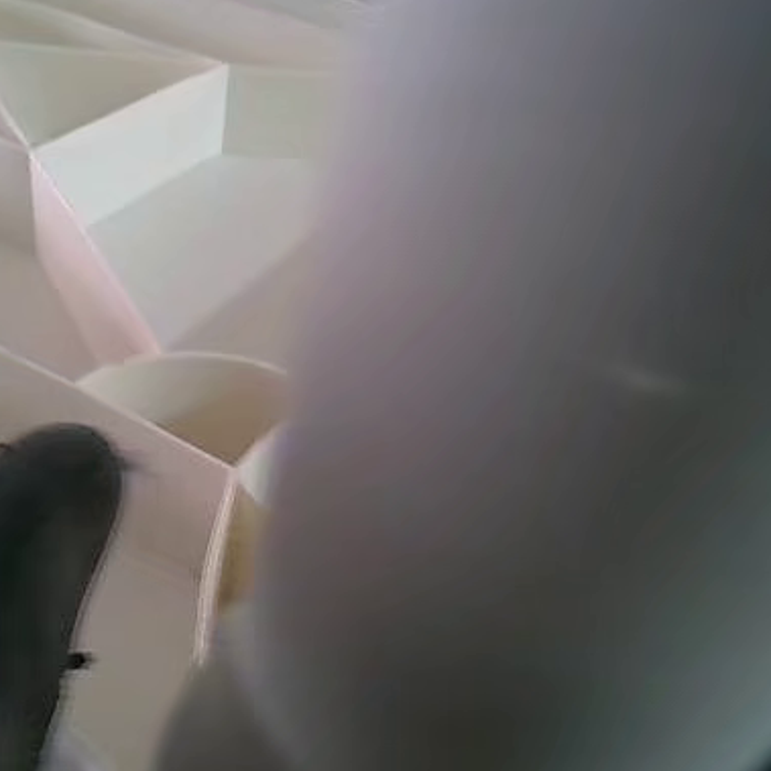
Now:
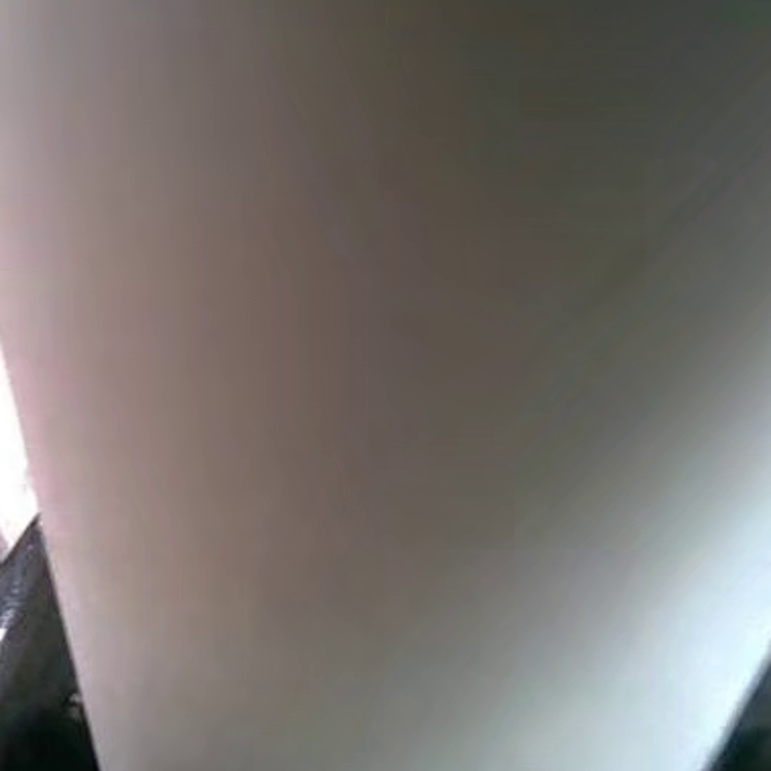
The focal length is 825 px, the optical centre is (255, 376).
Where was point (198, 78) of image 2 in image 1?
out of view
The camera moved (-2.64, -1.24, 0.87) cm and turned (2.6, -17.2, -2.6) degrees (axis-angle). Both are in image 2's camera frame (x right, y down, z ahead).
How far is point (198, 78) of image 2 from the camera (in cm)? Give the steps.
In image 1: out of view, so can't triangulate
Depth by eye ≈ 4.1 cm
